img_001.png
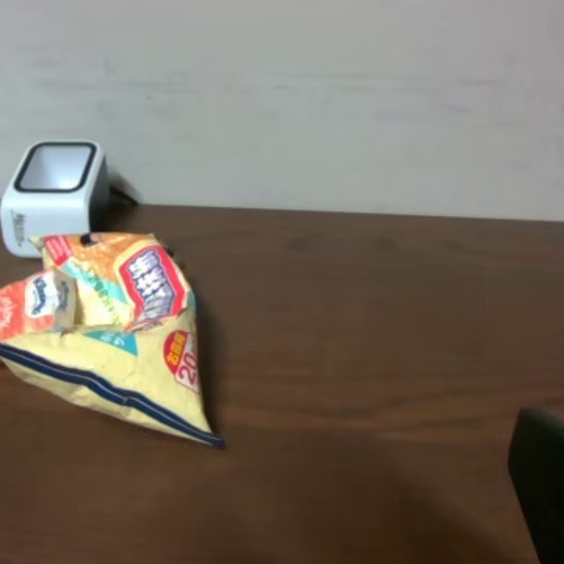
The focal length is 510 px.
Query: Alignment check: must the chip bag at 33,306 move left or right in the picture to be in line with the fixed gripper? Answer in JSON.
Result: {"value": "right"}
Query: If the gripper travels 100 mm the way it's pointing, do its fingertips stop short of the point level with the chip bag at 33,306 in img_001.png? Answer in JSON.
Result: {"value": true}
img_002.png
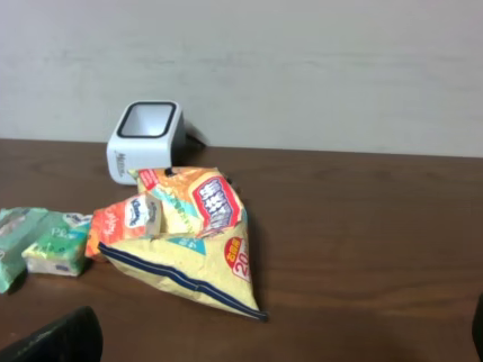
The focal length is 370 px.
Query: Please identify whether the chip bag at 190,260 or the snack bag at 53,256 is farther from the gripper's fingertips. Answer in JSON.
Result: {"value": "snack bag"}
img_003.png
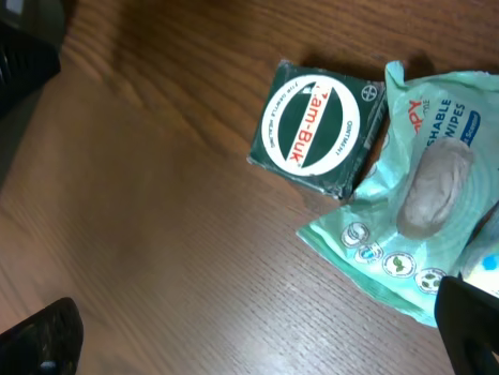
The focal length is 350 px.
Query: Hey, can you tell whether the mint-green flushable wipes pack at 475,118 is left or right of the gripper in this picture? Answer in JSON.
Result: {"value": "right"}
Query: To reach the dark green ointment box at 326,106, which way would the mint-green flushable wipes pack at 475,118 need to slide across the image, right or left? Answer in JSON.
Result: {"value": "left"}
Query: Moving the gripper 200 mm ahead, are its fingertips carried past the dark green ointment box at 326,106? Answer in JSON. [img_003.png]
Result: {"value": true}
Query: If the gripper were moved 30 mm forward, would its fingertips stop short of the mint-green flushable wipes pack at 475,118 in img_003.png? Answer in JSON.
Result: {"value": true}
